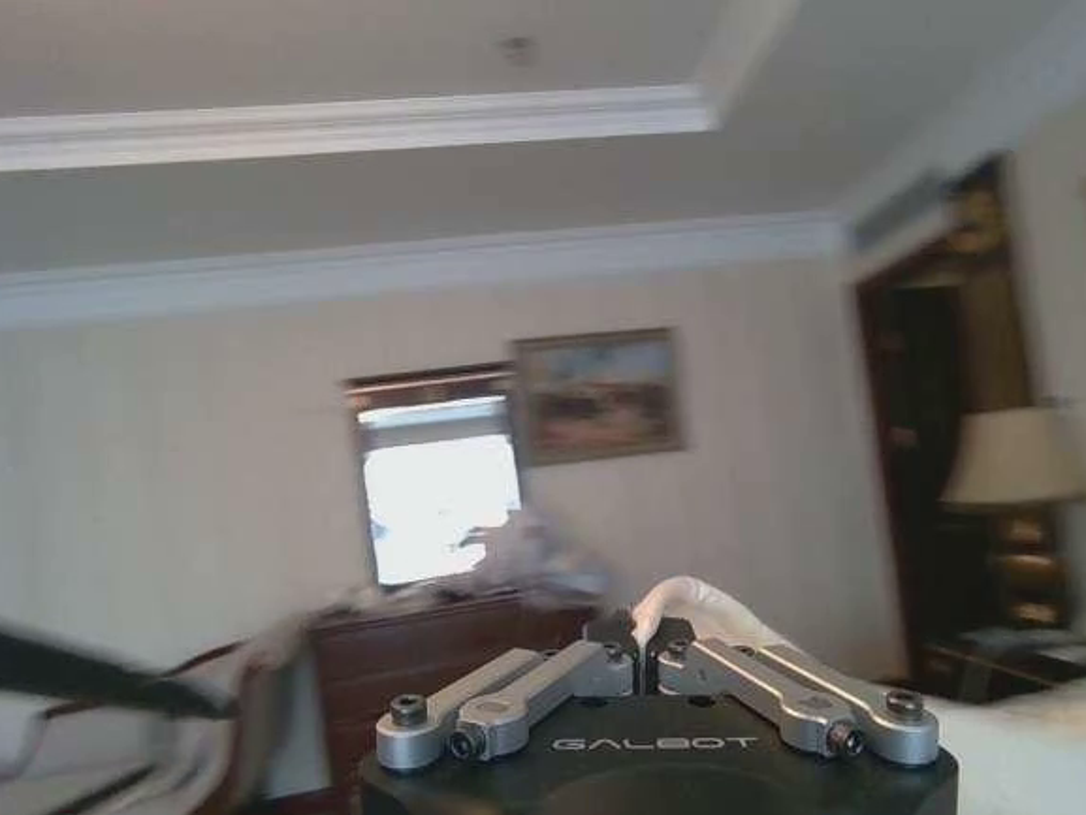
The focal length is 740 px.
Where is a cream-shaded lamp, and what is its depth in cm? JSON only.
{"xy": [1015, 460], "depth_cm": 235.7}
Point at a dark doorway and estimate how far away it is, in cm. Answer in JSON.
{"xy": [919, 471], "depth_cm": 362.8}
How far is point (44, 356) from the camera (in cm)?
317.6
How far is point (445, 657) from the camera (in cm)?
291.8
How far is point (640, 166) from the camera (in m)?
2.957
